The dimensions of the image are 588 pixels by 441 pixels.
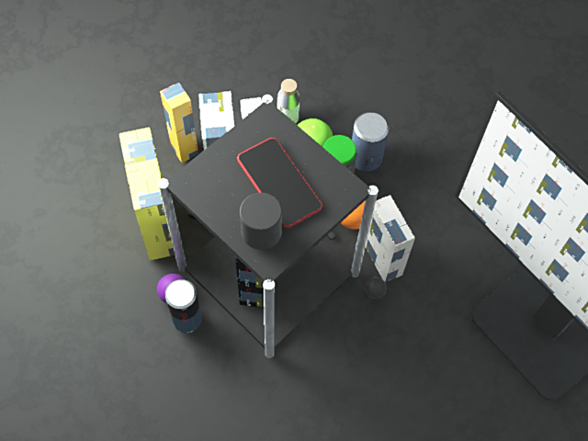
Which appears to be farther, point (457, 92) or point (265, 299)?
point (457, 92)

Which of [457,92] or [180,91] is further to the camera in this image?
[457,92]

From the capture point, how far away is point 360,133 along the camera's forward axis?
166.9cm

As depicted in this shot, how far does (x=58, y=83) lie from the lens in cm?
185.0

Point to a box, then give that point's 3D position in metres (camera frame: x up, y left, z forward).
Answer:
[146,191], at (0.049, 0.249, 1.503)

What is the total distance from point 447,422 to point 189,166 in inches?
25.09

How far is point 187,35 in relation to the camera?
6.269 feet

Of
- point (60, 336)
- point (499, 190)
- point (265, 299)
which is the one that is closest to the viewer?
point (265, 299)

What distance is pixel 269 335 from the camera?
1488mm

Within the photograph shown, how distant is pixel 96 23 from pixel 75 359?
0.752m

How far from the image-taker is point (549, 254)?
1436 millimetres

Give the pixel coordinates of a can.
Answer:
(369, 141)

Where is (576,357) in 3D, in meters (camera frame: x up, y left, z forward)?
(-0.248, -0.509, 1.602)

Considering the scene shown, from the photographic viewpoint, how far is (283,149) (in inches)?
54.96

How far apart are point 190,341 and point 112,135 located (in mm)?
469

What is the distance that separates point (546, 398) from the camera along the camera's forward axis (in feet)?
5.154

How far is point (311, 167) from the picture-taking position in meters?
1.391

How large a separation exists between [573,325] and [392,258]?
36.6cm

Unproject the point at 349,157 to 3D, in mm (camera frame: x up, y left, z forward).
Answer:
(116, -102, 1638)
